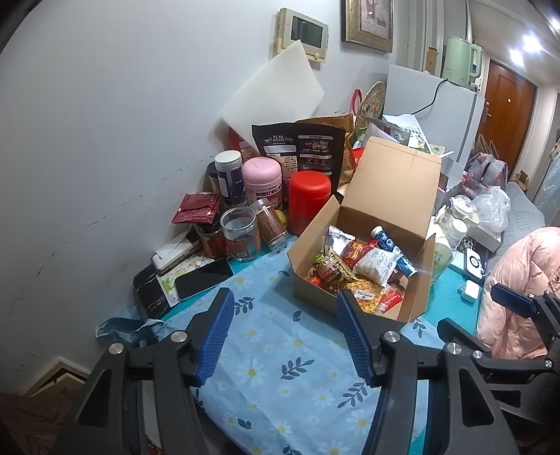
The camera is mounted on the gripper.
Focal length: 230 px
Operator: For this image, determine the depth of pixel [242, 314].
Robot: 43.1 centimeters
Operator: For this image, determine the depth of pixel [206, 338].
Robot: 8.0 centimeters
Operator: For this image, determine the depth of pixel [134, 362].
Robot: 6.1 centimeters
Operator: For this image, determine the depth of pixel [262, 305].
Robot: 44.8 centimeters
